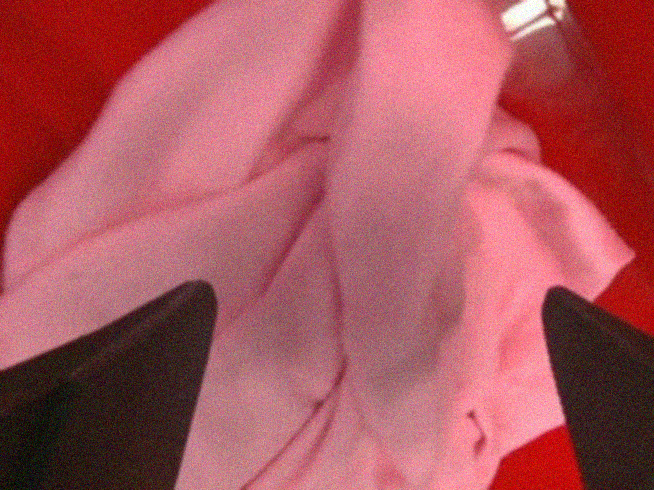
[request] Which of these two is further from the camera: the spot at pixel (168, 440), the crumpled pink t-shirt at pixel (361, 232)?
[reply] My answer is the crumpled pink t-shirt at pixel (361, 232).
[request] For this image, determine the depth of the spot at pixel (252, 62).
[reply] The depth is 0.154m.
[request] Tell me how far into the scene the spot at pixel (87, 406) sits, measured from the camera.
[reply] The camera is 0.092m from the spot at pixel (87, 406).
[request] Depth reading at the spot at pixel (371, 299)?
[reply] I'd estimate 0.168m.
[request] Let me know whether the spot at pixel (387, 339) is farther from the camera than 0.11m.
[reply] Yes.
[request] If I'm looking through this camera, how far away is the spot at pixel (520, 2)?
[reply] Around 0.159m.
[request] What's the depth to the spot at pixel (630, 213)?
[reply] The spot at pixel (630, 213) sits about 0.191m away.
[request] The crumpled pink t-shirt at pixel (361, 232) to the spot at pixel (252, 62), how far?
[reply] 0.050m or so.
